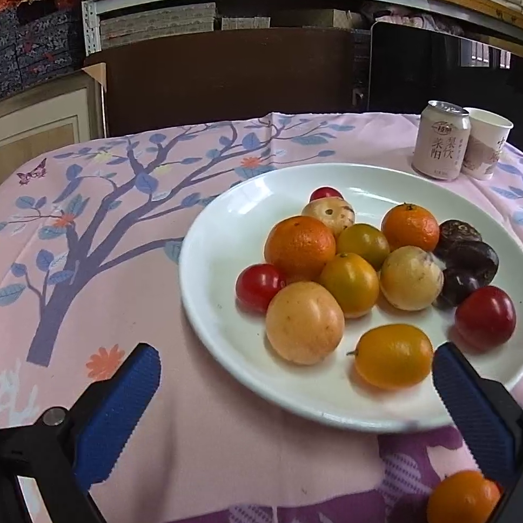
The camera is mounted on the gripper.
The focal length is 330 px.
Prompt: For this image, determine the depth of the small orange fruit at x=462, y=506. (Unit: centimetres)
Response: about 9.6 cm

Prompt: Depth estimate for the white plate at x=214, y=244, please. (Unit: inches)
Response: about 9.1 in

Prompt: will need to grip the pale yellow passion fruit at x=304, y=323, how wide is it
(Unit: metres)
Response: about 0.043 m

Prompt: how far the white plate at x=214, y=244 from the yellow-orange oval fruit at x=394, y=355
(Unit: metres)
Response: about 0.144 m

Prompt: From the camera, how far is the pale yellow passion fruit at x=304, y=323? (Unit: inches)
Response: about 6.5 in

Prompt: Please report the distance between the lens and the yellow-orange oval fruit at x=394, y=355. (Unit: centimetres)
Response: about 15.2 cm

